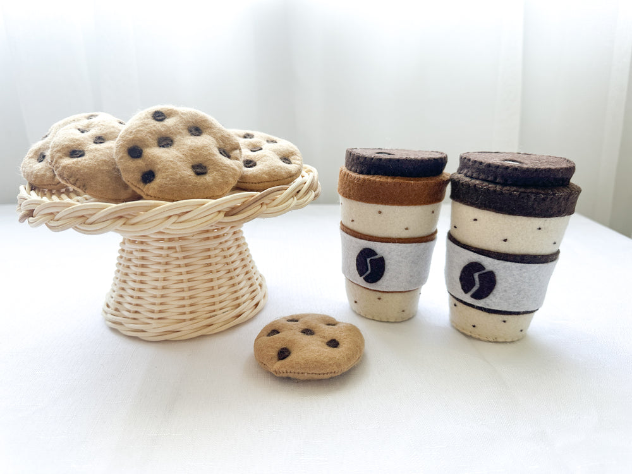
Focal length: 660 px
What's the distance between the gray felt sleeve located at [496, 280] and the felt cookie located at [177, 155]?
19.2 cm

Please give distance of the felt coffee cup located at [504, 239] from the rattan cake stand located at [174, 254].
18.7 cm

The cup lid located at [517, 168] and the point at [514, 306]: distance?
8.2 cm

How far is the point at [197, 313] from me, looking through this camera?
39.4 cm

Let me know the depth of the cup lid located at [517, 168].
35.0 cm

